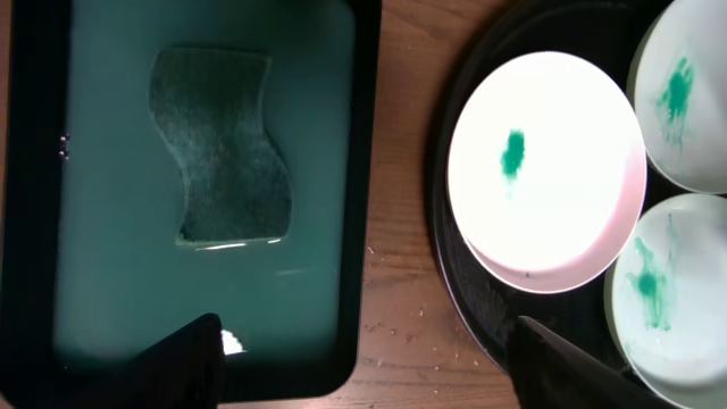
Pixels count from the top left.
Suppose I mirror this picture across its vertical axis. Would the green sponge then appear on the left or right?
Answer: right
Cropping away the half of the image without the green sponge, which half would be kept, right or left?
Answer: left
